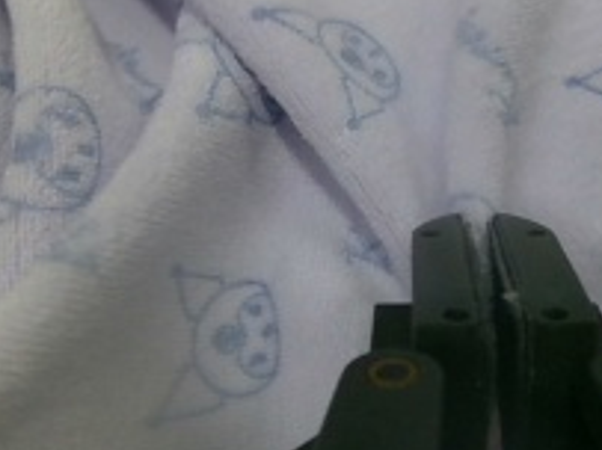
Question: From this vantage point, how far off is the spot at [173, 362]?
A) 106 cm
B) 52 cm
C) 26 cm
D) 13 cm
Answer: D

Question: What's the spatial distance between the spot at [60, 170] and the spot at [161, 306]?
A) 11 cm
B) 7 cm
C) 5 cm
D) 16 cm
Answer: C

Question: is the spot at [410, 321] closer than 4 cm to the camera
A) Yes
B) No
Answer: B

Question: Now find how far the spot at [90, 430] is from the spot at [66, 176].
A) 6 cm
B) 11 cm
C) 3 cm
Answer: A

